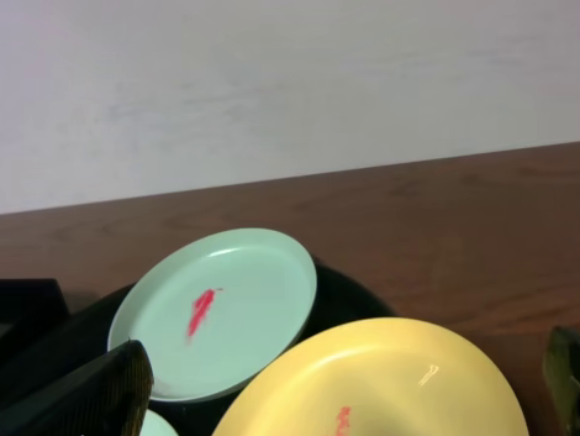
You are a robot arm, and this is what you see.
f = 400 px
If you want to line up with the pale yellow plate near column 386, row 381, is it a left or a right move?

The answer is right.

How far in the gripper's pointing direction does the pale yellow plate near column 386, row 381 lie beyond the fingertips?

The pale yellow plate near column 386, row 381: 12.5 centimetres.

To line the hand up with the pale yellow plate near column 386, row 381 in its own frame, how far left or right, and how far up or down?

Go 3.3 centimetres to the right and 13.5 centimetres down.

